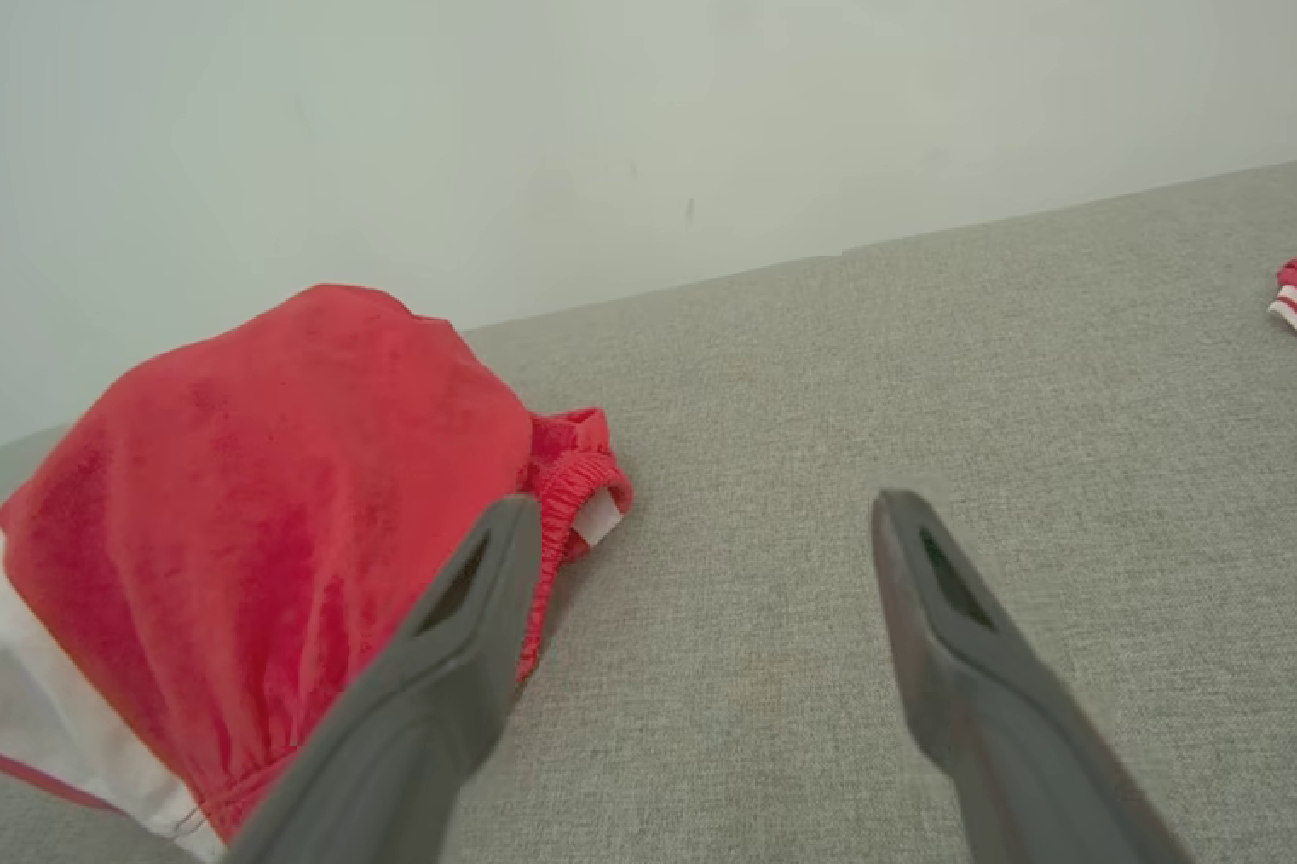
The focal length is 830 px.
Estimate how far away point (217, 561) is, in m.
0.208
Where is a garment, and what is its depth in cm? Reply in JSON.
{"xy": [183, 583], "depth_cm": 20.4}
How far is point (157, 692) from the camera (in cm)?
20.1
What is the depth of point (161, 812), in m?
0.207
